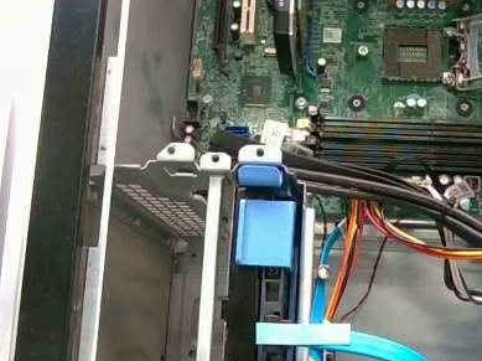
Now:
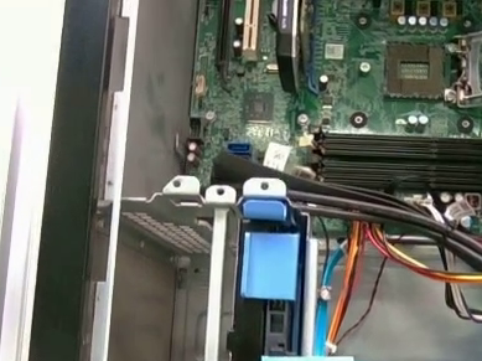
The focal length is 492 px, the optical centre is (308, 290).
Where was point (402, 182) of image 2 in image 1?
[400, 164]
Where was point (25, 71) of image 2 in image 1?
[22, 56]
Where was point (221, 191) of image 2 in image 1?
[216, 158]
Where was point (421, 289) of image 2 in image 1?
[420, 272]
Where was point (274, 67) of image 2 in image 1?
[272, 51]
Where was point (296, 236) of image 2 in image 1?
[292, 203]
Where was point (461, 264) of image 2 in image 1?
[460, 242]
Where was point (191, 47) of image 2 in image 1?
[188, 31]
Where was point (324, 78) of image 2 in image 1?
[321, 61]
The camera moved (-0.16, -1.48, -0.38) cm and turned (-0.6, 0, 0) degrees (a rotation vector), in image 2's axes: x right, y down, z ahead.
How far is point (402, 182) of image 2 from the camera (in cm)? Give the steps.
Same point in image 1: (400, 164)
Lens distortion: small
Corrected for the turn = (400, 164) rotated by (0.6, 0, 0) degrees = (400, 158)
Parallax in y = 158 - 182 = -24 px
Pixels from centre = 158 - 290 = -132 px
Depth = (focal length * move down - pixels from centre * move ahead) / parallax = (492 * (-1.48) - (-132) * (-0.38)) / (-24) = (-728.16 - 50.16) / (-24) = -778.32 / (-24) = 32.4 cm
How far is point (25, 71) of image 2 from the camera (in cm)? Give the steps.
Same point in image 1: (22, 56)
Lens distortion: too large to triangulate
Estimated depth ~ 37.6 cm
